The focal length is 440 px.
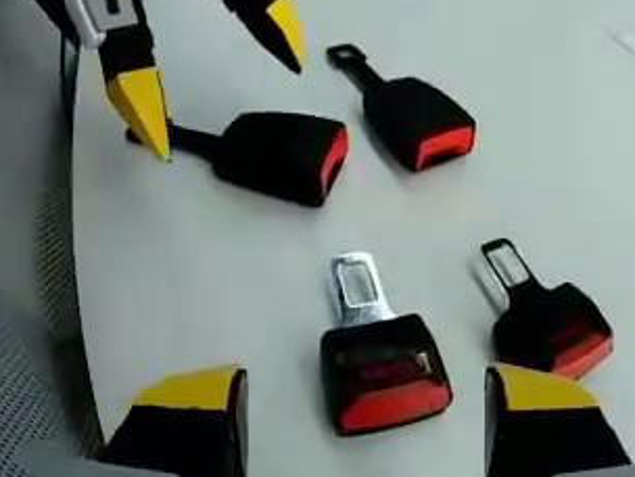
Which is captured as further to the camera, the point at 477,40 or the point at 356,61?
the point at 477,40

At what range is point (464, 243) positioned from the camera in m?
0.247

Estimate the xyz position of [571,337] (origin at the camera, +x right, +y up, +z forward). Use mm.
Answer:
(115, -49, 178)

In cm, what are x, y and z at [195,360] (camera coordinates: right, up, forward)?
(-5.9, -6.0, 20.4)

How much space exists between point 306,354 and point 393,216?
99mm

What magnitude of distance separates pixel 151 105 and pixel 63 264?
0.114 meters

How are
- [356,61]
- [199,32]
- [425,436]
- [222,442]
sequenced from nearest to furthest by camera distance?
[222,442]
[425,436]
[356,61]
[199,32]

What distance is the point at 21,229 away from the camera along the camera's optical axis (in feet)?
0.807

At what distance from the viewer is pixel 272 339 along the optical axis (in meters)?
0.212

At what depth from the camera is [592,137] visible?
12.40 inches

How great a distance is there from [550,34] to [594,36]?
80 millimetres

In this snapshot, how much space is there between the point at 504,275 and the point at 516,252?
2.2cm

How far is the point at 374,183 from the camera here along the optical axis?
10.83 inches

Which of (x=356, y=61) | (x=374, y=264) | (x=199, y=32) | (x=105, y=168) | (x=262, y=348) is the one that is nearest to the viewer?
(x=262, y=348)

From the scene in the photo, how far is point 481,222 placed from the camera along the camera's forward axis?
0.257 metres

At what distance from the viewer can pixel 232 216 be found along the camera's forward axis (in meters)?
0.257

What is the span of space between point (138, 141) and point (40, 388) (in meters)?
0.182

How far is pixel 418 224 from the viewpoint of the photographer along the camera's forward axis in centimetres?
25.6

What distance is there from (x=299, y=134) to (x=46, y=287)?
0.582ft

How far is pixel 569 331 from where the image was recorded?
179 mm

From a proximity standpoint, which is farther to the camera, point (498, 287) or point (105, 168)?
point (105, 168)

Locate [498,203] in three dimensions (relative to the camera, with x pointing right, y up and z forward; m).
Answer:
(0.115, 0.020, 0.267)
